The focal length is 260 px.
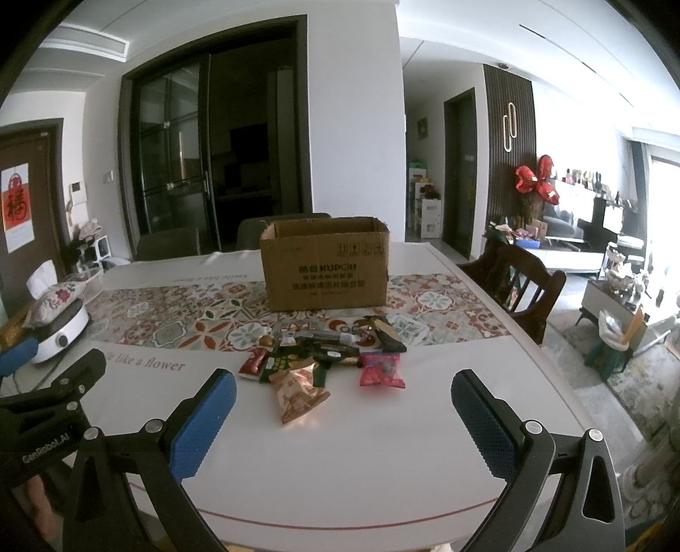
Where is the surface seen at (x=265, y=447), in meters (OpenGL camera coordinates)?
(-0.086, -0.174, -0.246)

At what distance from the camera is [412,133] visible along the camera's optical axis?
13.471 feet

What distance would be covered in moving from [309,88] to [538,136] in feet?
8.728

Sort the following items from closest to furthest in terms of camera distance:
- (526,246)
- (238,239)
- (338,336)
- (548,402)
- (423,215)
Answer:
(548,402)
(338,336)
(238,239)
(526,246)
(423,215)

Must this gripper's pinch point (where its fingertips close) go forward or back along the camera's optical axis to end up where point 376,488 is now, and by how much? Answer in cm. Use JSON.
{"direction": "forward", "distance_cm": 7.2}

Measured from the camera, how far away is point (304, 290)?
0.493m

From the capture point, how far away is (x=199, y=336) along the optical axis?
439mm

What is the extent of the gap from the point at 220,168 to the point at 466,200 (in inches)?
116.14

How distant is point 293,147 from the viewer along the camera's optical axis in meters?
1.571

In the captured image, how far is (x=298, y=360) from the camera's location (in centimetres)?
35.7

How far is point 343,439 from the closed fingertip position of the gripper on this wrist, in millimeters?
183

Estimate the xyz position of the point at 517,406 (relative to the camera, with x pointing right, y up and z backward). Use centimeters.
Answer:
(23.3, -15.4, -26.5)

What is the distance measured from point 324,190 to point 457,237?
259.2cm

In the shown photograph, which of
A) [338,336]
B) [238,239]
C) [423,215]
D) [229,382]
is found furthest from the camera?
[423,215]

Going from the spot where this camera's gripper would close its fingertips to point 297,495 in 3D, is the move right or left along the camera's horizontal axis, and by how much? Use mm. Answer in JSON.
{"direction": "left", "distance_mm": 45}

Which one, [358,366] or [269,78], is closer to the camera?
[358,366]

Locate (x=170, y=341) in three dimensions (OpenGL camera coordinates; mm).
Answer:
(-334, -97, -422)

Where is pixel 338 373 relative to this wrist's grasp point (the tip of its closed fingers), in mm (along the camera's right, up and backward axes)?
(-6, -79, -228)

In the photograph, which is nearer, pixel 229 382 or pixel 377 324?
pixel 229 382

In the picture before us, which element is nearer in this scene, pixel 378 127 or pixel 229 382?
pixel 229 382

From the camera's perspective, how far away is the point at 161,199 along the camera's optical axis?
5.364ft

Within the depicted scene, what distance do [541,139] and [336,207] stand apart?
8.961 feet

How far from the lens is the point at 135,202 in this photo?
1566 mm

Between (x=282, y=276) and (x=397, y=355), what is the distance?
249mm

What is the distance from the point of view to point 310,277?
481 millimetres

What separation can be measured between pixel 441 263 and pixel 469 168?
2.924 metres

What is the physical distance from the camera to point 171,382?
325 millimetres
